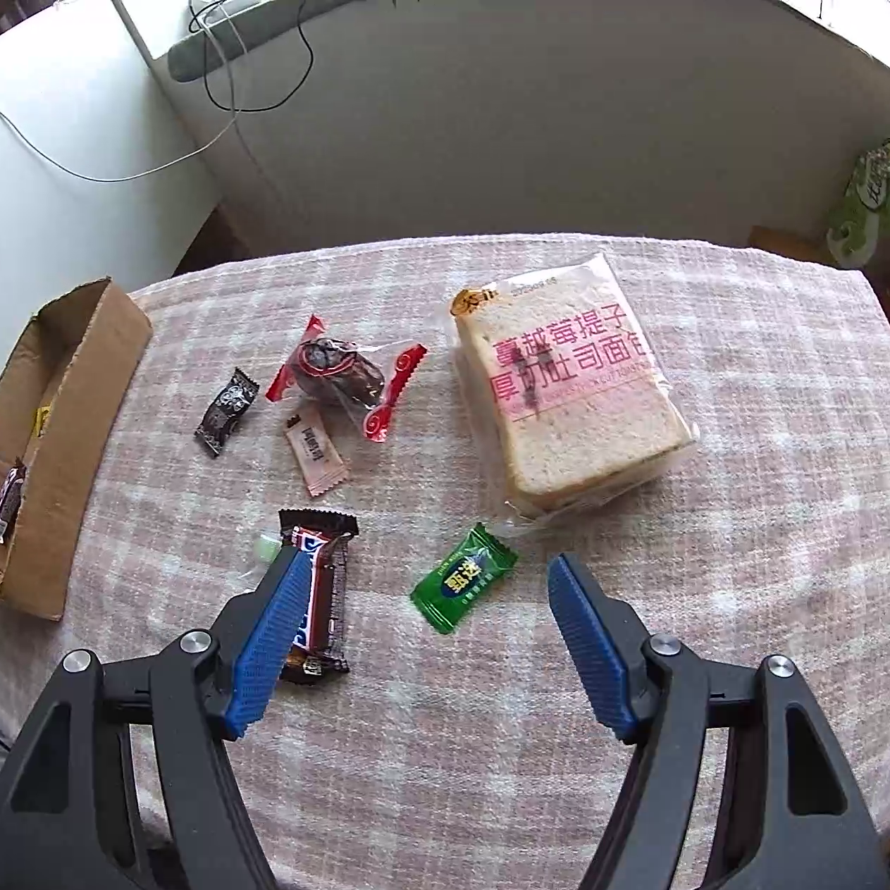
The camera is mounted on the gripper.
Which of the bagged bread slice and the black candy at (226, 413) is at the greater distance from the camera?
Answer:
the black candy
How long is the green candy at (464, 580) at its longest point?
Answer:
4.8 centimetres
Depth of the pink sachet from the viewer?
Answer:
21.8 centimetres
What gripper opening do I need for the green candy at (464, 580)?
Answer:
2.3 centimetres
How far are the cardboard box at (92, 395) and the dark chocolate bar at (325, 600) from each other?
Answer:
23.1 centimetres
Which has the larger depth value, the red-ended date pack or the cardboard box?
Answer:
the cardboard box
